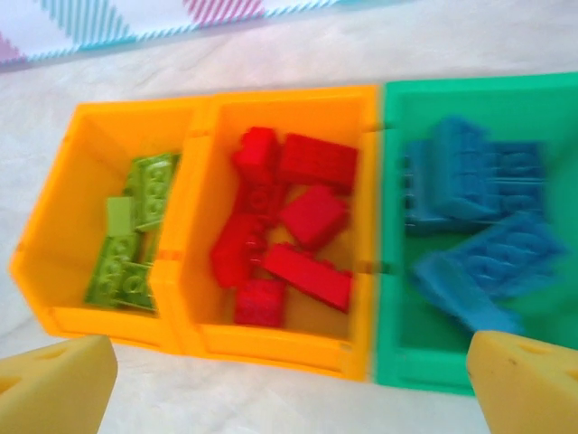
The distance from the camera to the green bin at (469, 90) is 0.21 meters.
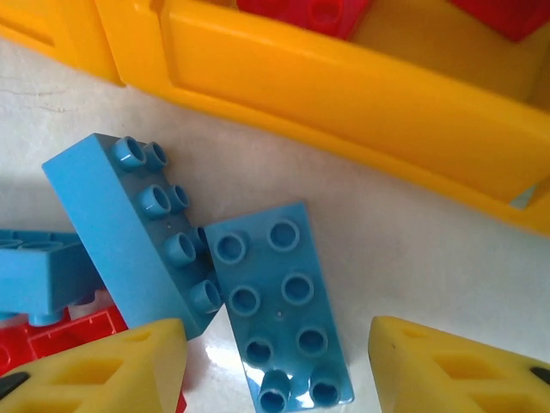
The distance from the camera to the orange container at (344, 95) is 0.07 meters.
